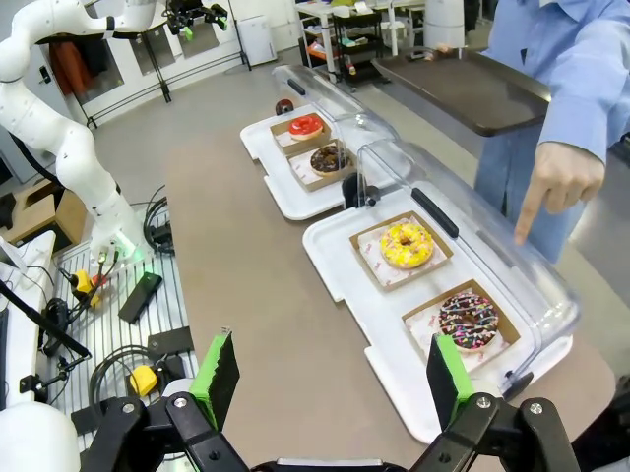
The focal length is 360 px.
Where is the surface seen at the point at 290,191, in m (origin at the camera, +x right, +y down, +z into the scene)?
(-0.057, -0.121, 0.807)

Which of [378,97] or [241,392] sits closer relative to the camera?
[241,392]

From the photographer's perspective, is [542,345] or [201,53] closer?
[542,345]

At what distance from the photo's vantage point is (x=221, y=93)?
127.42 inches

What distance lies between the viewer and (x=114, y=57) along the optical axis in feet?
9.821

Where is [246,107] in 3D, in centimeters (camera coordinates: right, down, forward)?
(-60.3, -118.8, 291.8)

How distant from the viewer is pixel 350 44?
271.1cm

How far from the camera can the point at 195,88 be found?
3.516 m

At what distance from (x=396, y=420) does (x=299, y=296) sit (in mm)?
270

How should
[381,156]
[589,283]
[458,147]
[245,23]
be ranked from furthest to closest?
[245,23] > [458,147] > [589,283] > [381,156]

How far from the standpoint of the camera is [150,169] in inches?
99.35

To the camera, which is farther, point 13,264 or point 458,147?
point 458,147

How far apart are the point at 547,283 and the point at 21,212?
3.033 metres

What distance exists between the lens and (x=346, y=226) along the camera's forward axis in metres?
0.694

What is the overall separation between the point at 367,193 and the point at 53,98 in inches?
146.51

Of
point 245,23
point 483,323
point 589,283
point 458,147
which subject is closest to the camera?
point 483,323

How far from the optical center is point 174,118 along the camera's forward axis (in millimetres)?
3072

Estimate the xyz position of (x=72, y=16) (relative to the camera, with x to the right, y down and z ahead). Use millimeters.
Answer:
(-594, -557, 592)

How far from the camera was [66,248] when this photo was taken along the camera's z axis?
2.072m

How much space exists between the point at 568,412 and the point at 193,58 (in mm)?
4265

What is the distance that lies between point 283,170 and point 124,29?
24.06 inches

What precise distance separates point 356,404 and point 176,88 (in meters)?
4.082

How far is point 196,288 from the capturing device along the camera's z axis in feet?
2.210
